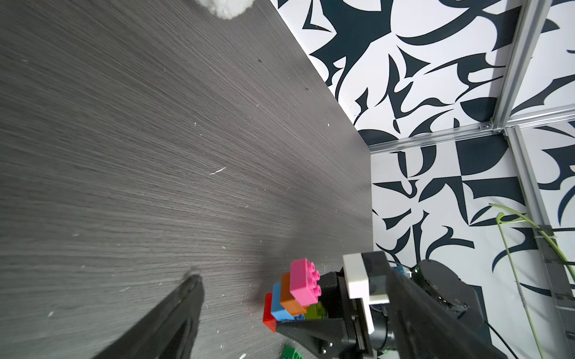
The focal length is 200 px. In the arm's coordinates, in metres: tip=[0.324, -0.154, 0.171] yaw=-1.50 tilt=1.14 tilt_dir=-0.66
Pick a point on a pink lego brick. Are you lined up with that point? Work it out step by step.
Pink lego brick: pixel (304, 275)
Where the gripper would land if lowered straight down: (151, 261)
Error right in the image ≈ 0.111 m
Error up in the image ≈ -0.018 m
Image right, in the arm's axes = (cos(yaw), sin(yaw)) = (cos(-1.50), sin(-1.50)) = (0.071, -0.997)
Image up, in the arm's axes = (-sin(yaw), cos(yaw)) = (0.997, 0.071)
Move = error right × image right + error up × image up = 0.111 × (0.071, -0.997) + (-0.018) × (0.997, 0.071) = (-0.010, -0.112) m
New position = tip + move = (0.324, -0.154) + (-0.010, -0.112) = (0.314, -0.266) m
Length of the move = √((-0.010)² + (-0.112)²) = 0.112 m
Lined up (within 0.02 m)? 0.112 ≥ 0.02, so no
